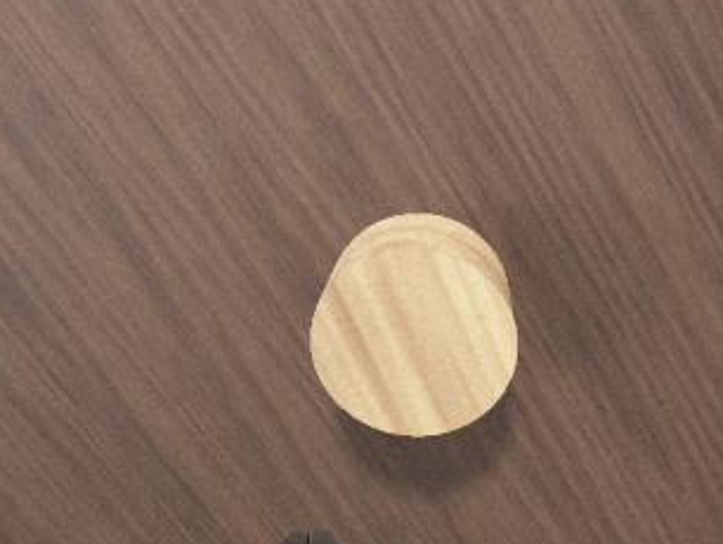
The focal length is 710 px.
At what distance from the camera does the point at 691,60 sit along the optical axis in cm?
14.0

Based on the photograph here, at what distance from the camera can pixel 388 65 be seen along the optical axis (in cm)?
14.7

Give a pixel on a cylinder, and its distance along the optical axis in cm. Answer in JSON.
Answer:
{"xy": [417, 327], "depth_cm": 14.0}

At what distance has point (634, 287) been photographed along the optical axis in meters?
0.16

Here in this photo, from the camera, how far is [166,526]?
0.20 m
